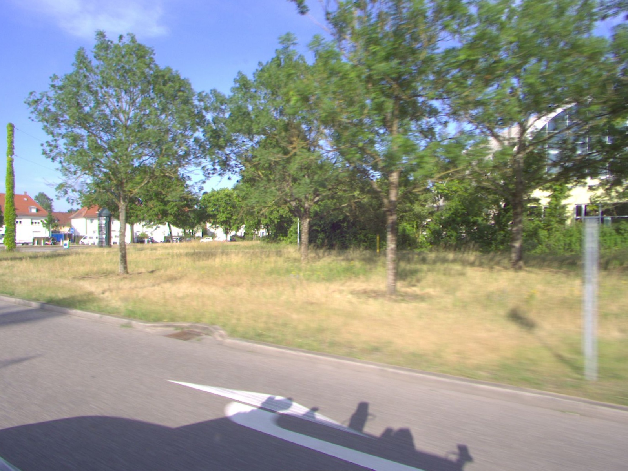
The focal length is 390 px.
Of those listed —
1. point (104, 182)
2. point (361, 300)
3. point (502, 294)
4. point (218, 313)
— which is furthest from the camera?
point (104, 182)

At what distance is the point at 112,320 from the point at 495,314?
298 inches

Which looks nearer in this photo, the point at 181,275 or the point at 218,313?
the point at 218,313

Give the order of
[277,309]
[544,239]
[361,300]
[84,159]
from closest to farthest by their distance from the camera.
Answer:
[277,309], [361,300], [84,159], [544,239]

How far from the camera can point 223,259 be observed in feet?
63.8

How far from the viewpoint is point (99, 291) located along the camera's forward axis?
11.2 metres

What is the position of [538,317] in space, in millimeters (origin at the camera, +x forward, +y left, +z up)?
(7449, -4381, -1544)

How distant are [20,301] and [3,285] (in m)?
3.27

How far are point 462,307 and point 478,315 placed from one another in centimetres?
57

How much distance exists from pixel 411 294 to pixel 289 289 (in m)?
3.55

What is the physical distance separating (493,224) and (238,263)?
18817mm

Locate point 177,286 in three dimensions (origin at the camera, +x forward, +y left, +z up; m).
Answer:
(12.82, 4.52, -1.63)

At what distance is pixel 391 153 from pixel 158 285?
9030 millimetres

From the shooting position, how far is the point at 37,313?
8.33m

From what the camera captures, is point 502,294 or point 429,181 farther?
point 502,294

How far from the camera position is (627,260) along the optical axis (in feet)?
47.4

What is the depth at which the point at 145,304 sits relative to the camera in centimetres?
876

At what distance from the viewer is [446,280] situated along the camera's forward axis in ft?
39.1

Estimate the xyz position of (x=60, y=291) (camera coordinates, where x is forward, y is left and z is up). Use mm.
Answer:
(10657, 6974, -1488)

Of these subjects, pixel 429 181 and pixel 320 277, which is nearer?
pixel 429 181

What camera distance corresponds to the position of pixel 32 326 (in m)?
6.98

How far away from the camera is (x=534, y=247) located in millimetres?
25255

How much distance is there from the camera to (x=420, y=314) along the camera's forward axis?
7.72m
